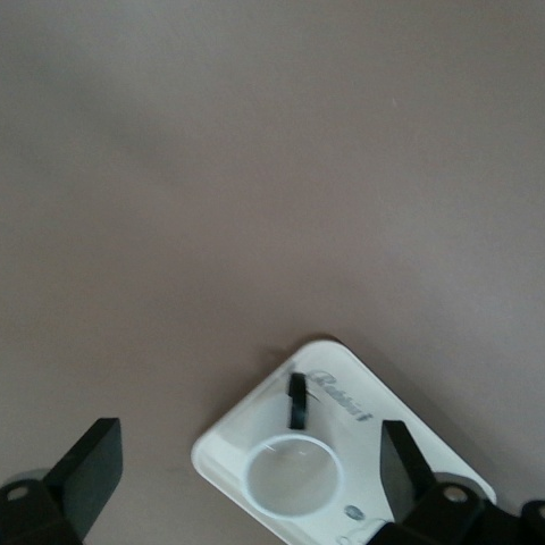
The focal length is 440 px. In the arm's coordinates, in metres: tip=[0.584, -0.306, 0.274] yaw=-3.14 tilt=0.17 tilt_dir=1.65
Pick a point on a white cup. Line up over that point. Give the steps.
White cup: at (293, 477)
Going straight down, the gripper lands at: (263, 267)
Error right in the picture ≈ 0.025 m
Error up in the picture ≈ -0.208 m
Picture right, in the arm's axes = (cos(yaw), sin(yaw)) = (cos(-3.14), sin(-3.14)) = (-1.000, -0.002)
Picture up, in the arm's axes = (-sin(yaw), cos(yaw)) = (0.002, -1.000)
Move = error right × picture right + error up × picture up = 0.025 × (-1.000, -0.002) + (-0.208) × (0.002, -1.000) = (-0.025, 0.208) m
New position = tip + move = (0.584, -0.306) + (-0.025, 0.208) = (0.559, -0.098) m
Length of the move = √((-0.025)² + 0.208²) = 0.209 m
Lined up already (within 0.02 m)? 0.209 ≥ 0.02, so no
